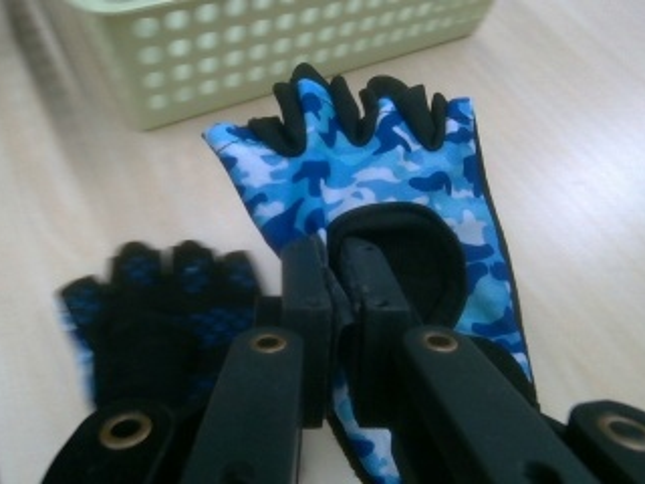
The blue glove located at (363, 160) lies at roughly 4.9 inches from the camera.
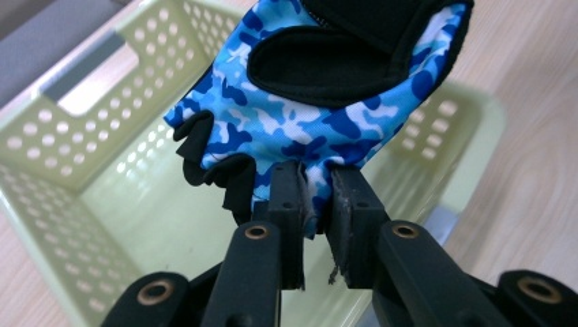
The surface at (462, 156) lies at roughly 5.4 inches from the camera.
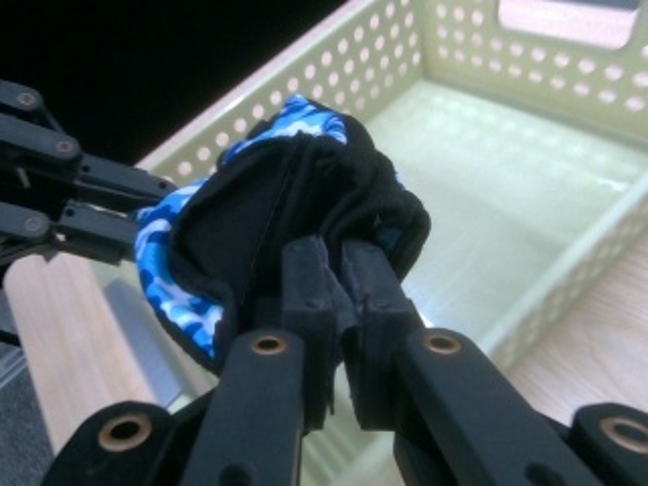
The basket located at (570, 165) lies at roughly 10.8 inches from the camera.
